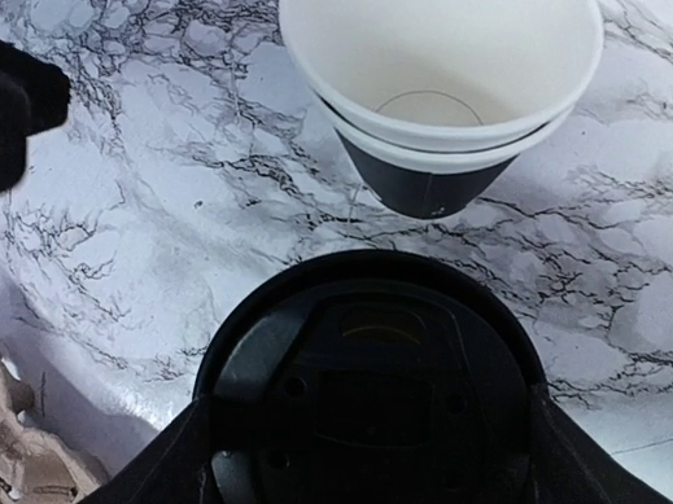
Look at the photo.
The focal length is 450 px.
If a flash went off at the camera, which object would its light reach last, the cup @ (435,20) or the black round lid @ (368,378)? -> The cup
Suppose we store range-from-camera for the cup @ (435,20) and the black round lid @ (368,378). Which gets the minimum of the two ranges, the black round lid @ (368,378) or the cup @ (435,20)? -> The black round lid
